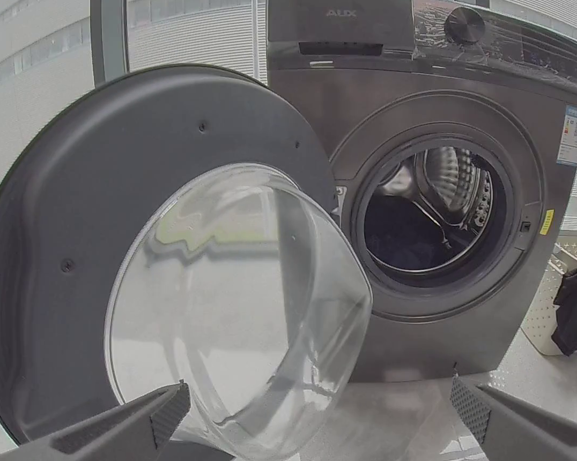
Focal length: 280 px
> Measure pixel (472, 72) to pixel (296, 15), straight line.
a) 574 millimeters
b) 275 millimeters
b
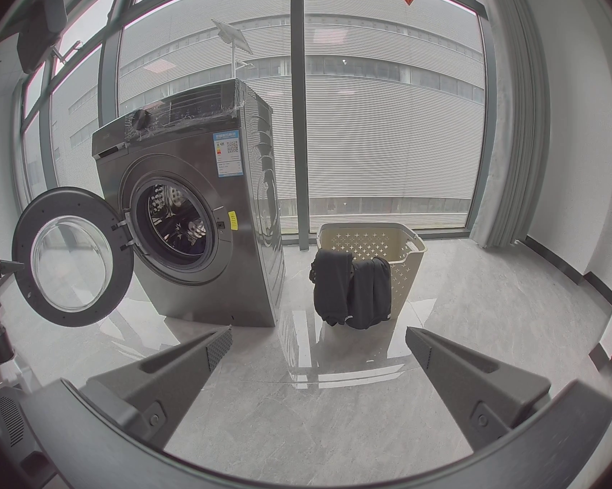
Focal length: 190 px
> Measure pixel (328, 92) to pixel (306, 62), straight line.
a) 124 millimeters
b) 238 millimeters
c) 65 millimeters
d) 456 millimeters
b
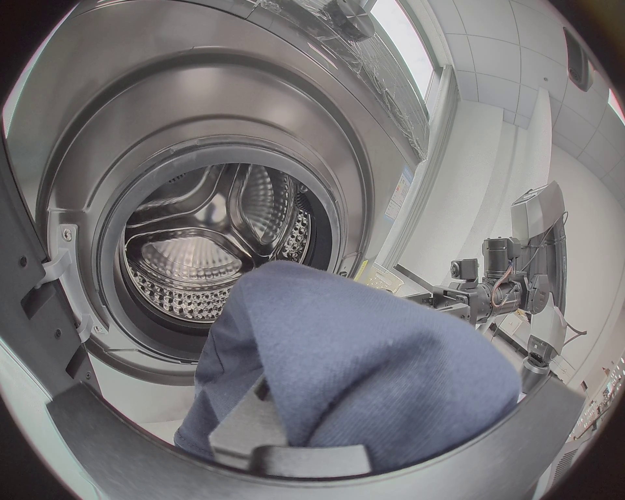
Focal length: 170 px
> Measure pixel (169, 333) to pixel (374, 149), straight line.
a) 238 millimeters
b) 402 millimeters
b
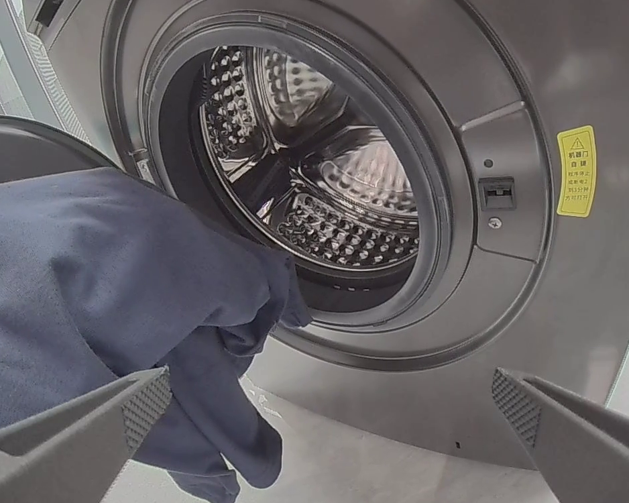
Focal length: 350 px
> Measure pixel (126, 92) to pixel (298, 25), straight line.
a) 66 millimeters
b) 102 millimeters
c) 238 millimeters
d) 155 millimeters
c
